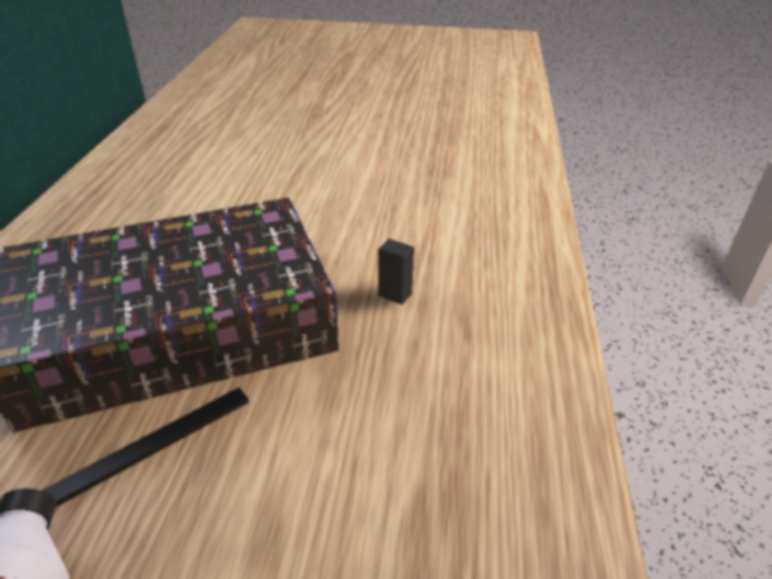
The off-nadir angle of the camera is 51°.
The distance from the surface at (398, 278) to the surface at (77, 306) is 10.1 inches.
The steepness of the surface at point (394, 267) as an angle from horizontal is 90°.
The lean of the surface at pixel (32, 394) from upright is 0°.
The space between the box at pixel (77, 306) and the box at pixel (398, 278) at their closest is 2.2 inches.
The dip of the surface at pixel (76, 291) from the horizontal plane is 0°.
